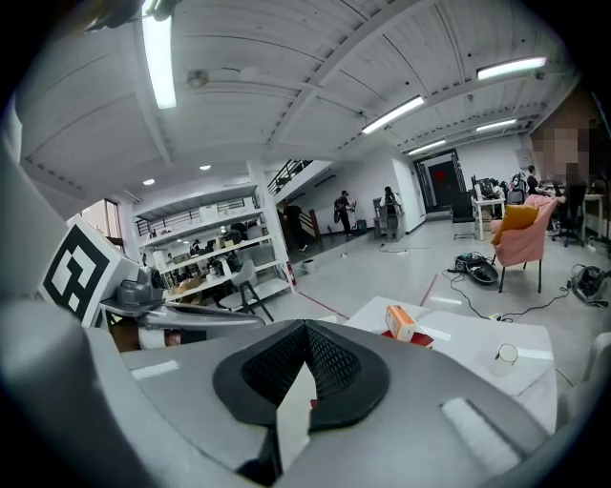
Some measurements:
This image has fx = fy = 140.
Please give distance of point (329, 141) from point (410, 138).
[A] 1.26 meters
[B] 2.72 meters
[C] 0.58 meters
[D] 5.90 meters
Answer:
[B] 2.72 meters
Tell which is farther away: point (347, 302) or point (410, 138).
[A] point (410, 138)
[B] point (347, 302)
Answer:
[A] point (410, 138)
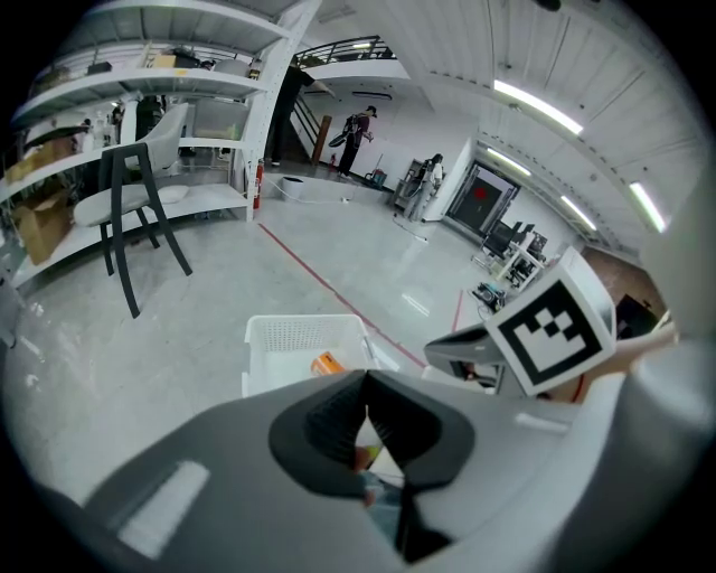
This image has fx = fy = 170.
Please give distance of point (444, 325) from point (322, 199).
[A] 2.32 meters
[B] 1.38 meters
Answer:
[A] 2.32 meters
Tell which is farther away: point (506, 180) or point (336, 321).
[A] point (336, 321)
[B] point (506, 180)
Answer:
[B] point (506, 180)
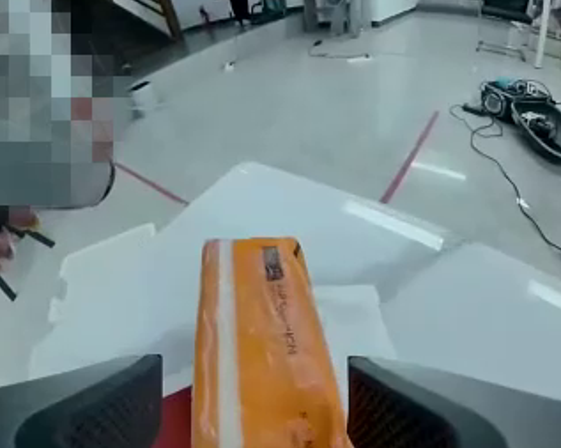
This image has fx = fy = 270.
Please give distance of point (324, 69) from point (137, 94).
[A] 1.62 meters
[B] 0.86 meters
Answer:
[A] 1.62 meters
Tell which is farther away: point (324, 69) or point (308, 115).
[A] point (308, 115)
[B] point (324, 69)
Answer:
[B] point (324, 69)
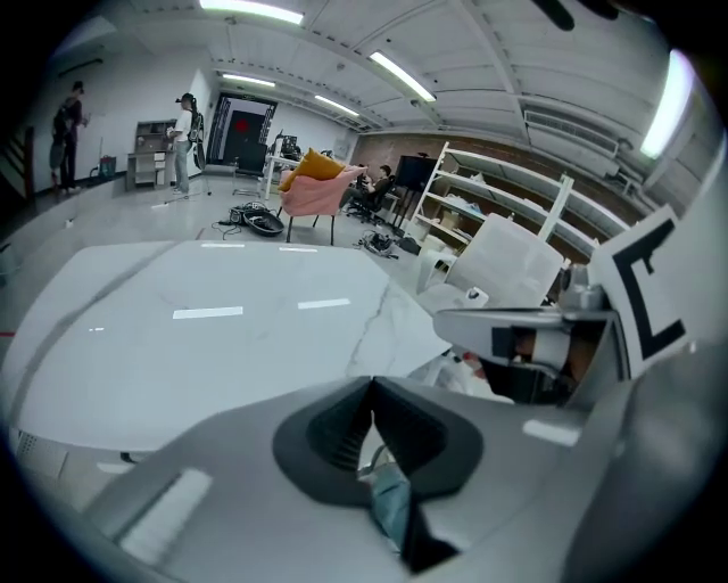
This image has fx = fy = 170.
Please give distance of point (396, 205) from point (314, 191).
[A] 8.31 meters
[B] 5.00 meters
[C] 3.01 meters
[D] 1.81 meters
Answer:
[C] 3.01 meters
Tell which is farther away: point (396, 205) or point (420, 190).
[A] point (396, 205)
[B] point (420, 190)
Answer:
[A] point (396, 205)
